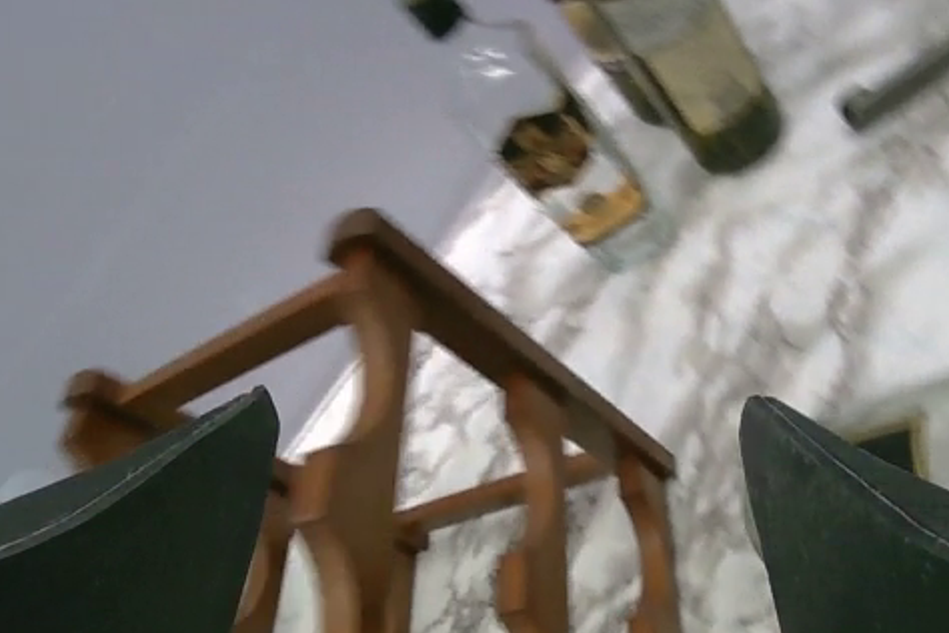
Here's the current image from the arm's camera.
Give the along-axis distance from the fingertip plane to the rack @ (397, 325). [cm] Estimated 11.9 centimeters.
Relative to the TCP, is the rack @ (397, 325) off to the right? (yes/no) No.
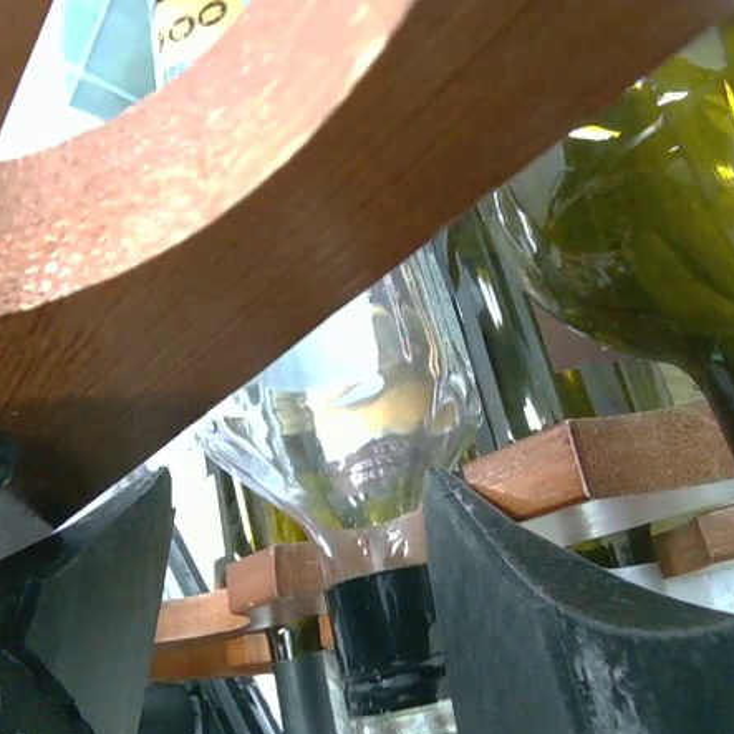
Relative to the TCP, is the green bottle @ (681, 216) off to the right? (yes/no) Yes.
